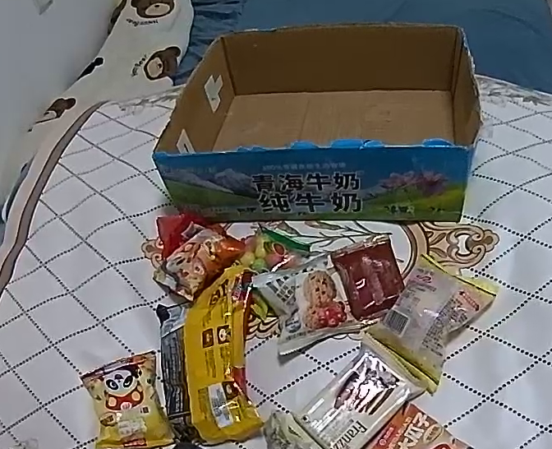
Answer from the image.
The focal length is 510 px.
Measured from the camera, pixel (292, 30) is 64.1 cm away.
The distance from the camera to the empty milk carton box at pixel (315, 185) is 51.0 cm.
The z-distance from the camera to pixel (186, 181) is 54.1 cm.
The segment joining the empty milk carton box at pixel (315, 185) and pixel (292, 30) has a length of 25.5 cm.
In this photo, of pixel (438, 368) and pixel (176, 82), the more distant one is pixel (176, 82).
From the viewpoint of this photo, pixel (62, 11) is 142.7 cm away.
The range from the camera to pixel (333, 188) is 50.9 cm.
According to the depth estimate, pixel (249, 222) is 57.7 cm from the camera.
